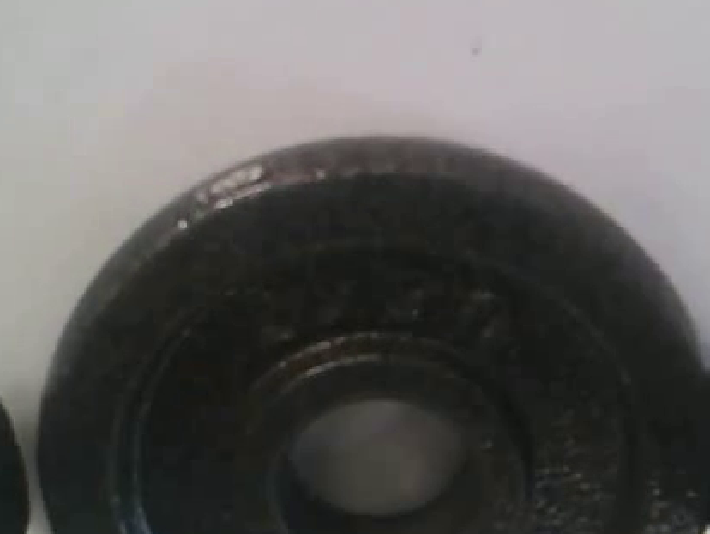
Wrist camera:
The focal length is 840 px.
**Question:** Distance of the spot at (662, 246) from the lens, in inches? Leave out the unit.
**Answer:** 4.7

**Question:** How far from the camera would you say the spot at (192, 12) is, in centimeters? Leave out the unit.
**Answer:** 11.2

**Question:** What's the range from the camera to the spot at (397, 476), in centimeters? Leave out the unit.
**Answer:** 11.7

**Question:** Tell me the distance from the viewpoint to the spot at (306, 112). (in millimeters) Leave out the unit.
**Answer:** 115

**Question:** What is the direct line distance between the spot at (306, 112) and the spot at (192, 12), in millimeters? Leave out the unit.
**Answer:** 20

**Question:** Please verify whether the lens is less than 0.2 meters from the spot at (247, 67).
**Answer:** yes

